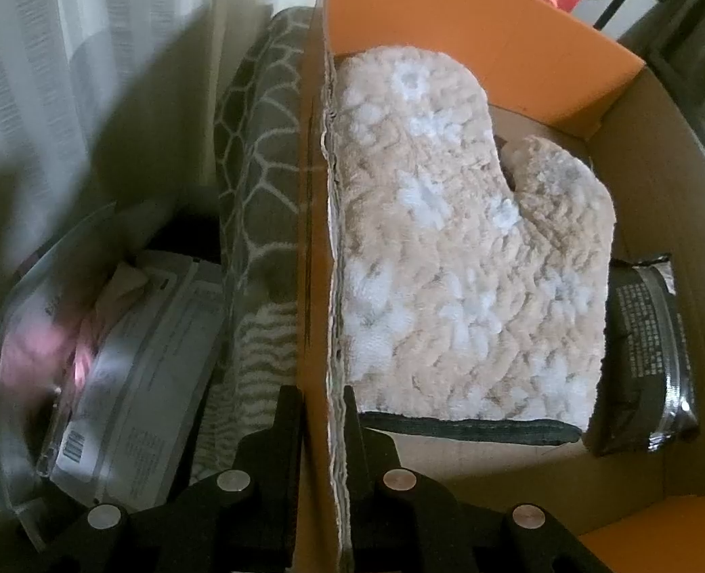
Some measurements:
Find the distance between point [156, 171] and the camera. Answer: around 0.381 m
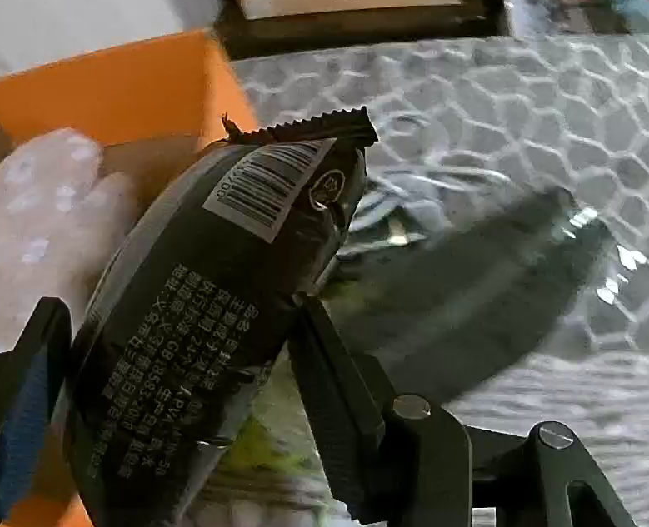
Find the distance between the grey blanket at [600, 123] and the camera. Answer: around 0.311 m
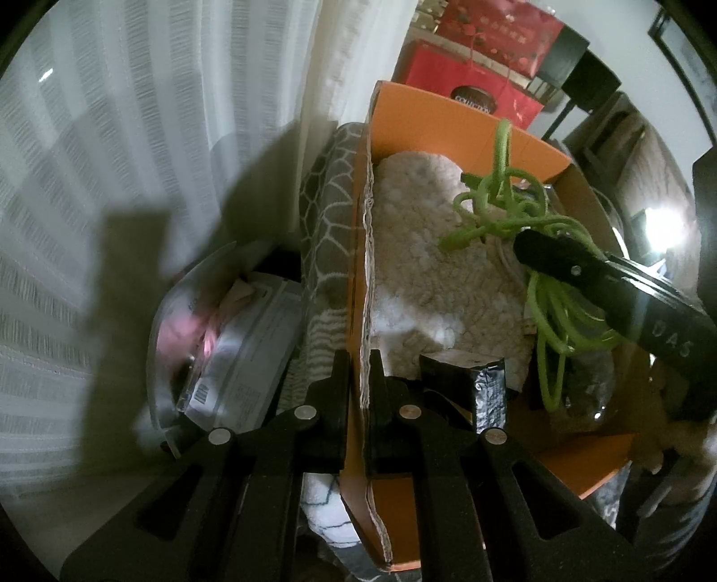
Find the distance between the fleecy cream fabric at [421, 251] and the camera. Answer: around 0.179 m
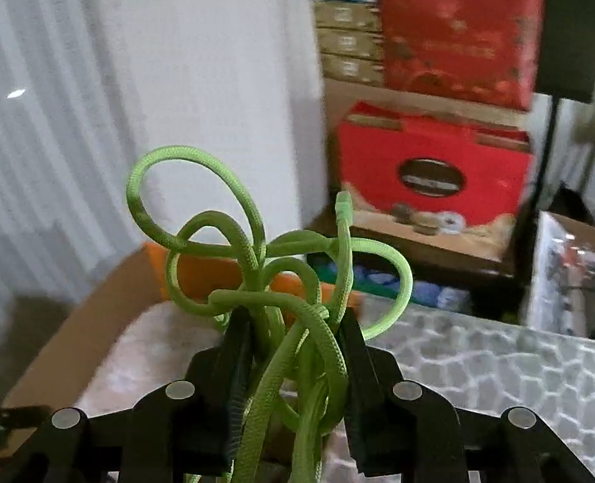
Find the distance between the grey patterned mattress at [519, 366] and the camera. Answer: around 0.332 m
